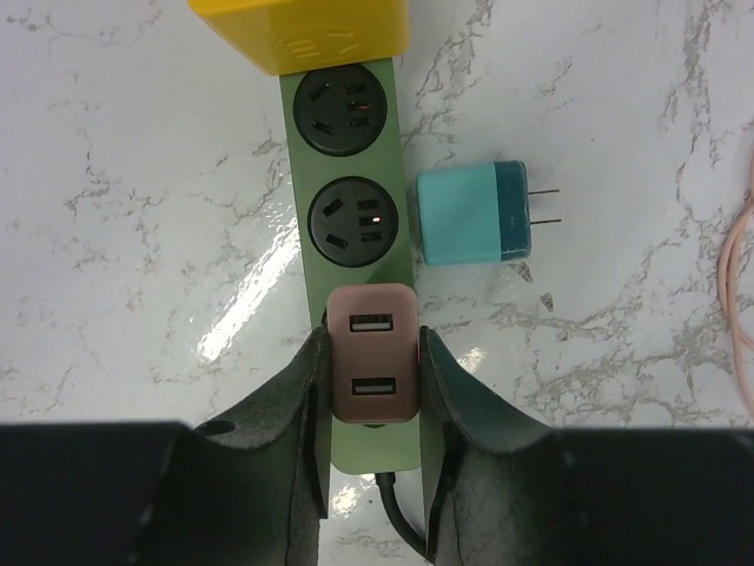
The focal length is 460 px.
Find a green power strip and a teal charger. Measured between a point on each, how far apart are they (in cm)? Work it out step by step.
Green power strip: at (362, 448), depth ~ 20.3 cm
Teal charger: at (475, 221), depth ~ 18.8 cm
Gap in the image plane ~ 10.8 cm
Depth gap = 20.3 - 18.8 = 1.5 cm
Total distance = sqrt(gap in the image plane**2 + depth gap**2) = sqrt(10.8**2 + 1.5**2) = 10.9 cm
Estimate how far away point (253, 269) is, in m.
0.22
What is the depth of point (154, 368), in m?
0.23
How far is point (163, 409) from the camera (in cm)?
23.4
